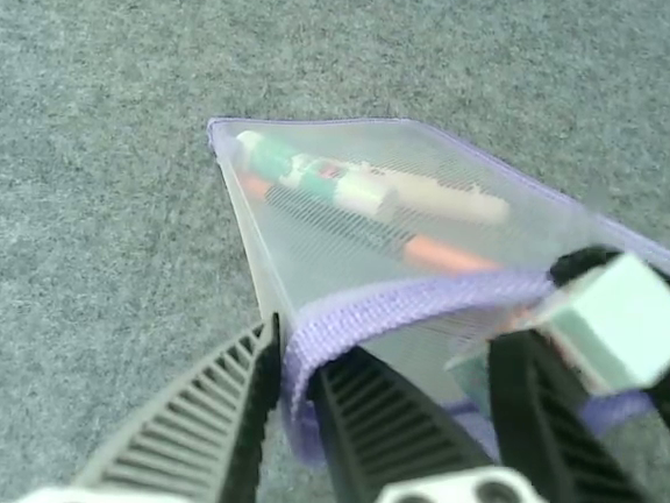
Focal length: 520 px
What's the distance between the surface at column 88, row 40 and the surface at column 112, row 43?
Around 1.3 centimetres.
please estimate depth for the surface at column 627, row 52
The surface at column 627, row 52 sits about 35.8 centimetres away.
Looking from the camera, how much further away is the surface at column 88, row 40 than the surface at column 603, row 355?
That's about 17.3 centimetres.
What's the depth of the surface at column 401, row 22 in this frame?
Roughly 33.2 centimetres from the viewpoint.
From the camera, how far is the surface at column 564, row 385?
I'd say 11.6 centimetres.
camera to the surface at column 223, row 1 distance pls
About 31.3 centimetres.
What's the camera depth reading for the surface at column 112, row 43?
It's about 29.5 centimetres away.
